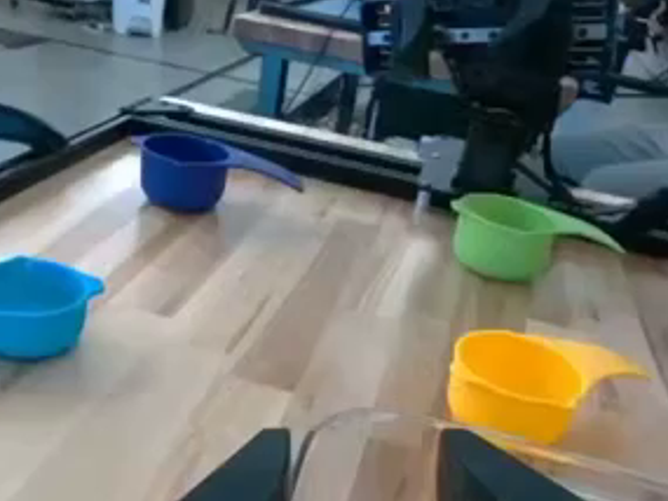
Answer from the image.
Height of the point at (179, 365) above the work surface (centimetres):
0
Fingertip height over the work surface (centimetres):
17
